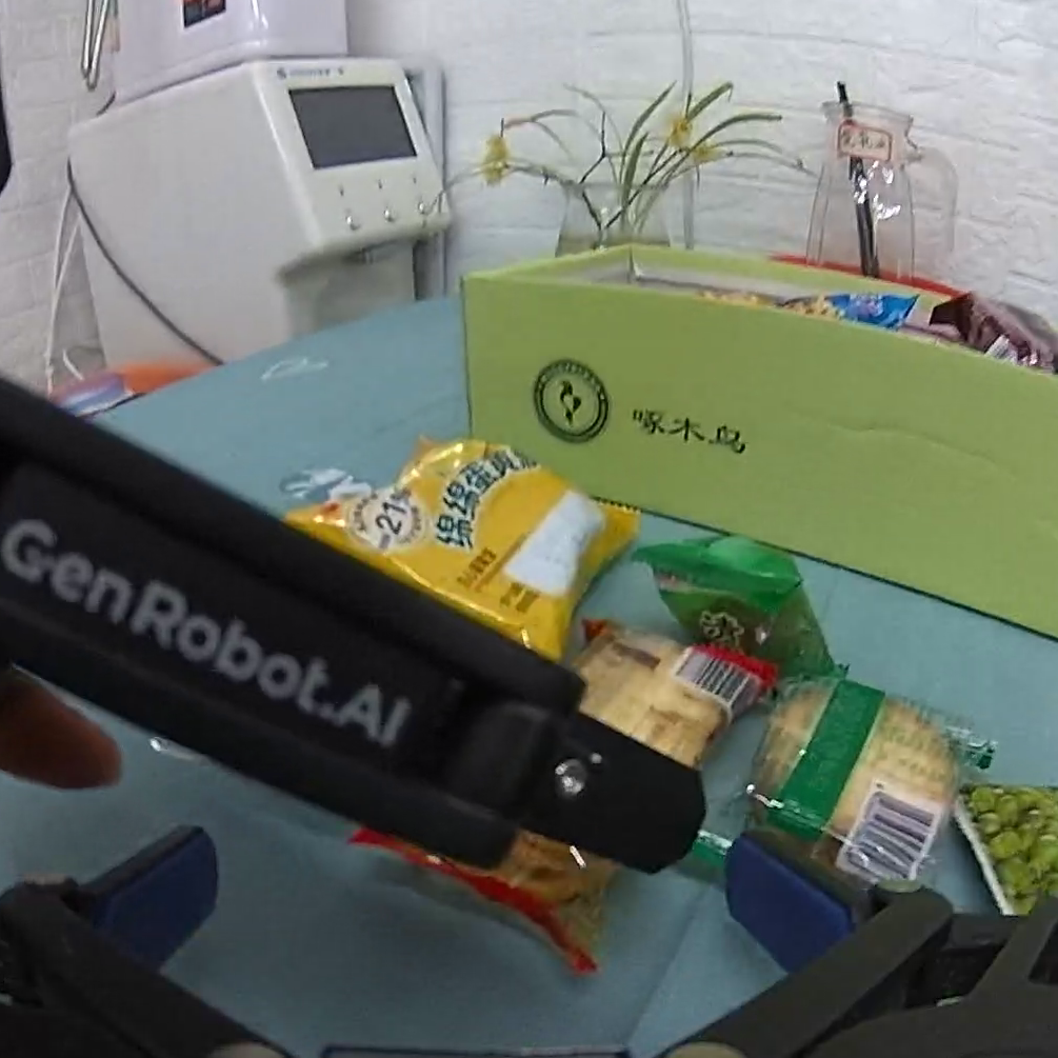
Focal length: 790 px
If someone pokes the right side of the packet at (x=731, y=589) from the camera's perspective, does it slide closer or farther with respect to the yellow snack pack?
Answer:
Closer.
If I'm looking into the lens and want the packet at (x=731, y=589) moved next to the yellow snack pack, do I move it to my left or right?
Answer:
Right.
